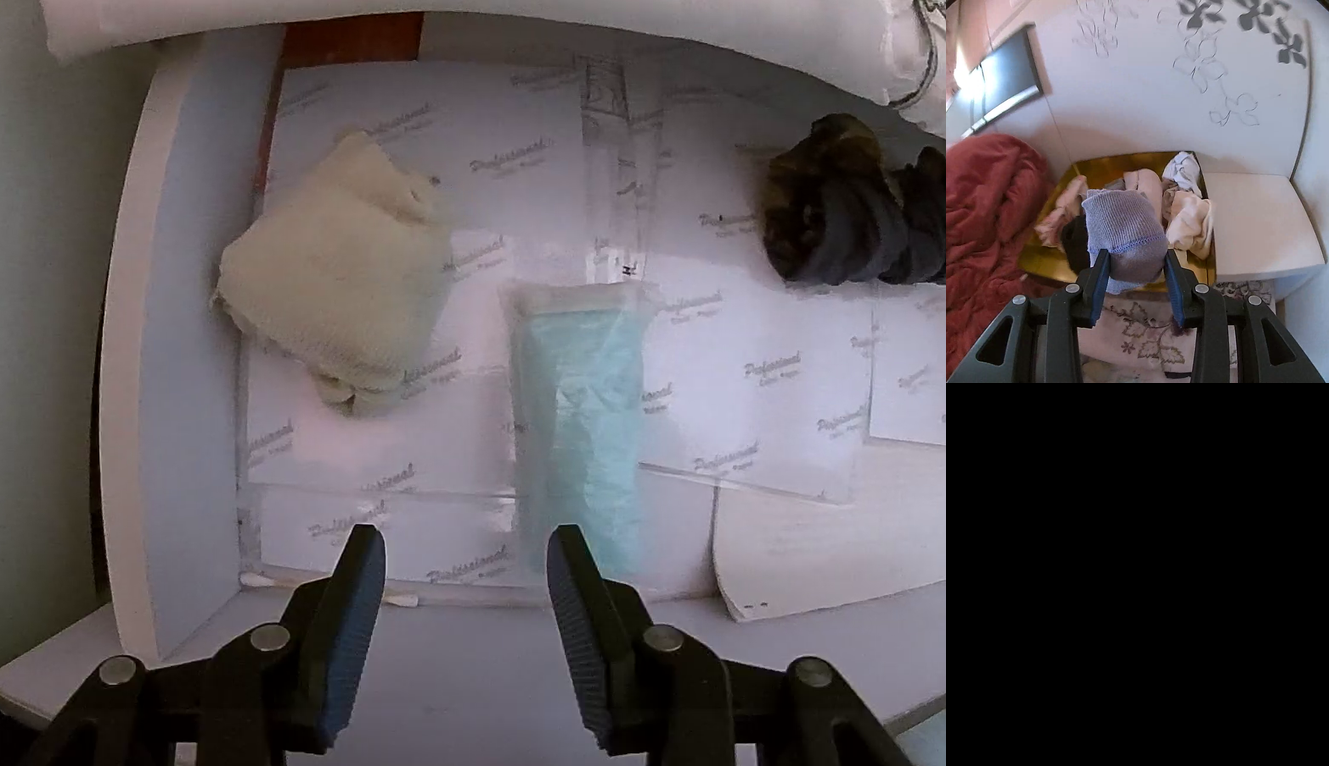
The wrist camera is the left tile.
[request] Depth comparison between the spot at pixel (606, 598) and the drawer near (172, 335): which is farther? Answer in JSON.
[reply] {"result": "drawer near (172, 335)"}
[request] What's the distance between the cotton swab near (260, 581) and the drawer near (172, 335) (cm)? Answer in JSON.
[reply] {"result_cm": 10.9}
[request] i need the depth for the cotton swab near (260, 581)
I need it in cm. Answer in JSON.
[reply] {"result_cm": 19.2}
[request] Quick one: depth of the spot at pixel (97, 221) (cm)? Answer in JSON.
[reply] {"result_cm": 19.5}
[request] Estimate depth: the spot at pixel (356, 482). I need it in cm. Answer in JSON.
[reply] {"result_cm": 19.6}
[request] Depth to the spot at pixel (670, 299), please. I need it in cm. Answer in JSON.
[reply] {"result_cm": 19.2}
